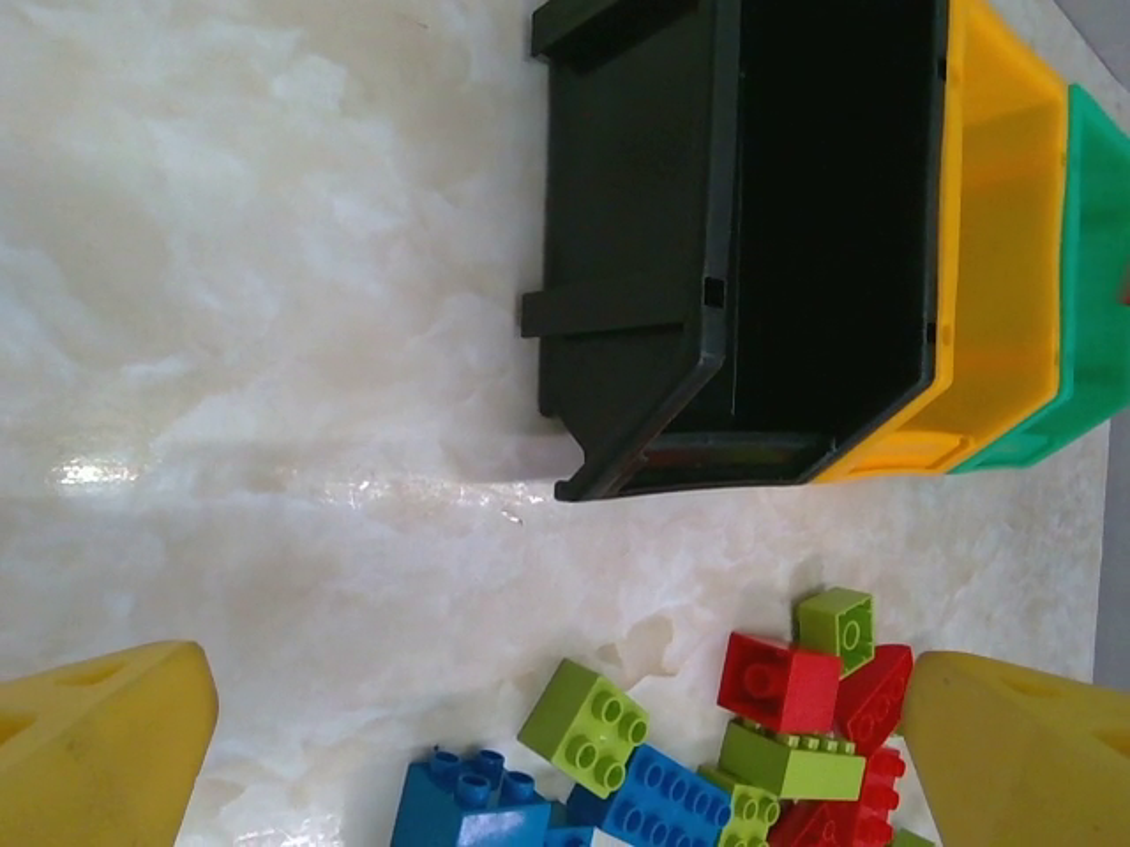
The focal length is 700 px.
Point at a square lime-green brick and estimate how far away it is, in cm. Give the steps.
Location: (587, 724)
Edge pixels: (538, 699), (629, 753)
Apparent span = √((629 - 538)² + (753 - 699)²) = 106 px
True span ≈ 3.6 cm
Distance from the camera = focal length × true span / apparent span = 700 × 3.6 / 106 = 23.8 cm
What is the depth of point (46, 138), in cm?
14.9
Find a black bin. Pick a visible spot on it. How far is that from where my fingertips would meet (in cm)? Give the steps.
Where the fingertips would meet: at (559, 682), depth ≈ 9.4 cm
Black bin: at (814, 101), depth ≈ 26.0 cm
Forward = object depth - fingertip depth = 26.0 - 9.4 = 16.6 cm
Right of the fingertips ≈ 9.8 cm
Down from the fingertips ≈ -15.8 cm
Distance = √(forward² + right² + down²) = √(16.6² + 9.8² + (-15.8)²) = 24.9 cm
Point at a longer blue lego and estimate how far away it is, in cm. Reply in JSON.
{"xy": [456, 803], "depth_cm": 18.6}
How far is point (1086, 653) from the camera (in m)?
0.606
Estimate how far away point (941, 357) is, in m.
0.237
